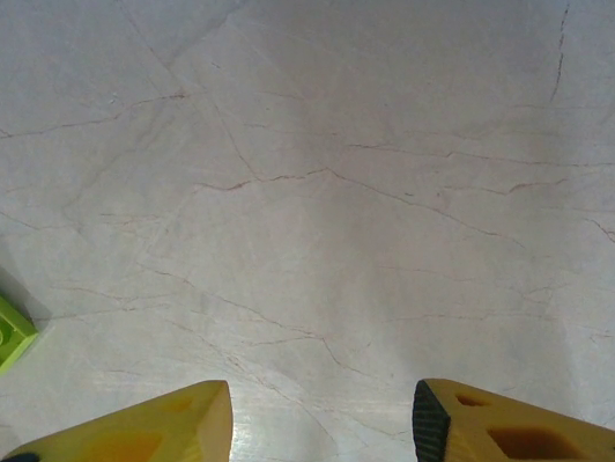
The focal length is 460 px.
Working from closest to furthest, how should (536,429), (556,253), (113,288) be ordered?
(536,429)
(556,253)
(113,288)

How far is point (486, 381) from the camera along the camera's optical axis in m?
0.228

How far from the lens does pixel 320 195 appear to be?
0.749ft

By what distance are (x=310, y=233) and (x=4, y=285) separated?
17.0 centimetres

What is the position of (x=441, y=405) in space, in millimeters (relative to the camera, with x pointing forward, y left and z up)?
(75, -22, -29)

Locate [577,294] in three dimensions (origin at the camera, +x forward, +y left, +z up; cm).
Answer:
(22.0, -13.3, -3.1)

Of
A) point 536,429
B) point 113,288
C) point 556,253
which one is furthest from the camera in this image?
point 113,288

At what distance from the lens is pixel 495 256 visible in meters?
0.223

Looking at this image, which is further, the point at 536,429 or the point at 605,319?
the point at 605,319

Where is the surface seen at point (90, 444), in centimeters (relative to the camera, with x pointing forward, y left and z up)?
(6.7, 3.2, -3.2)

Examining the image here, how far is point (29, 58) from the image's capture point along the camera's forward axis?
9.34 inches

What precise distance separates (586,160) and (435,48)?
0.091m

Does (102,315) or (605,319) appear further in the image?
(102,315)

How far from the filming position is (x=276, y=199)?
231mm

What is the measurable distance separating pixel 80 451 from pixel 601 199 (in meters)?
0.236

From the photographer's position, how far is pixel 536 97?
0.215 meters

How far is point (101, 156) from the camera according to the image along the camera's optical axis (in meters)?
0.238

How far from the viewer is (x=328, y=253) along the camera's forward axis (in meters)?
0.230

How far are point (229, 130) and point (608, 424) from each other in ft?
0.793

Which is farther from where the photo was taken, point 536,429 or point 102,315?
point 102,315

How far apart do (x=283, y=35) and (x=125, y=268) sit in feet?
0.474

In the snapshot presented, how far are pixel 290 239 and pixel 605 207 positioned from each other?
0.507 ft

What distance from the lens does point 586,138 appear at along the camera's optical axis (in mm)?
215
